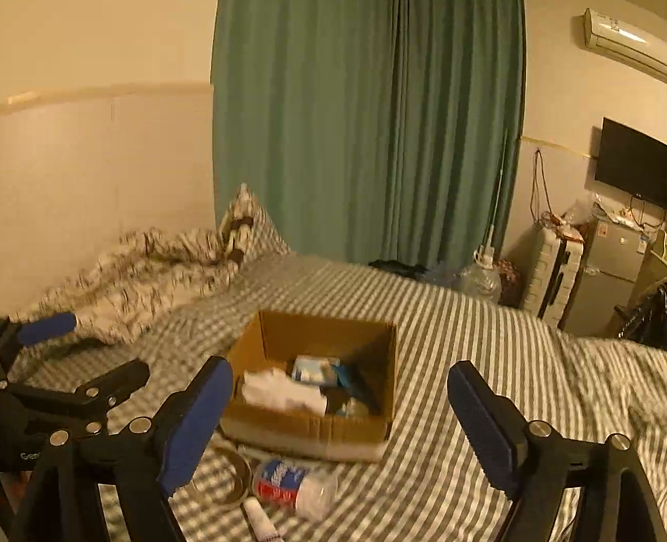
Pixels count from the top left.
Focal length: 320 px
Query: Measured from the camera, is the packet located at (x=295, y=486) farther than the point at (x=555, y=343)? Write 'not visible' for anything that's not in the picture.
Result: no
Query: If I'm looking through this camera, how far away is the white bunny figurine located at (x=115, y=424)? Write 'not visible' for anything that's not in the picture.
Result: not visible
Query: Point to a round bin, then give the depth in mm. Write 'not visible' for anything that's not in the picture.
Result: not visible
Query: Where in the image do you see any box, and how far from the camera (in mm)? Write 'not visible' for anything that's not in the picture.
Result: (x=310, y=432), 329 millimeters
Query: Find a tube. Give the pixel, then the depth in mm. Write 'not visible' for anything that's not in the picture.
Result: (x=271, y=540), 254 millimeters
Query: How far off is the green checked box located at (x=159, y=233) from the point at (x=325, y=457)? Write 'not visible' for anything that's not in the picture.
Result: not visible
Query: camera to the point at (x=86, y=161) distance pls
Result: 528 millimeters
